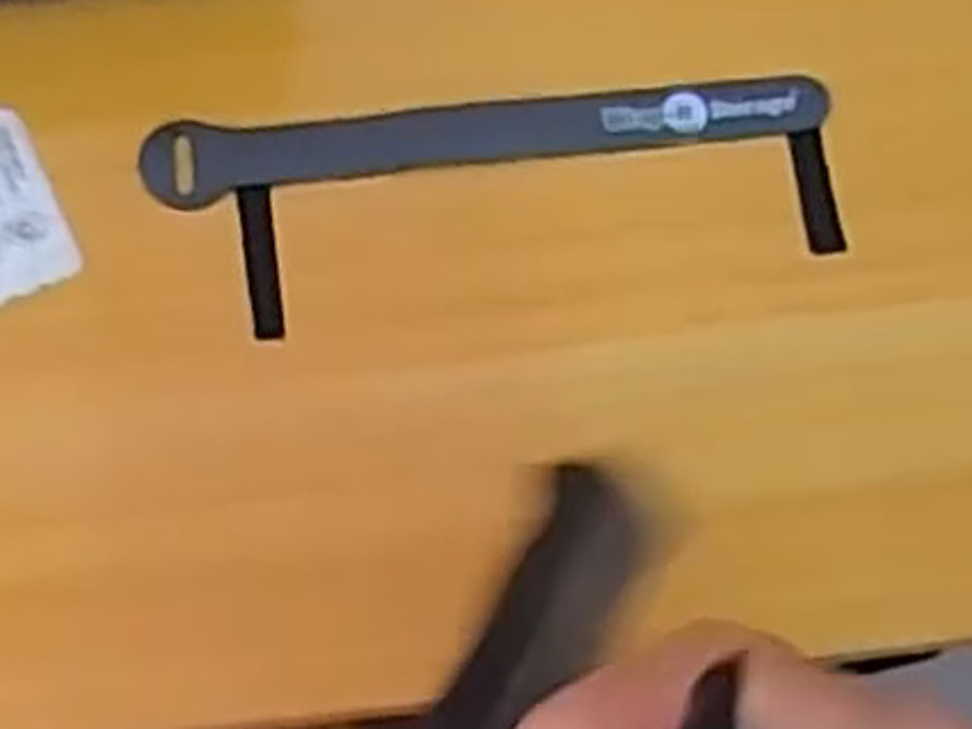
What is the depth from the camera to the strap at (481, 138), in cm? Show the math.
Opposite edges: (138, 168), (829, 116)
Actual size across the view ≈ 20.4 cm
Apparent size = √((829 − 138)² + (168 − 116)²) = 693 px
Focal length ≈ 1570 px
Depth = focal length × actual size / apparent size = 1570 × 20.4 / 693 = 46.2 cm
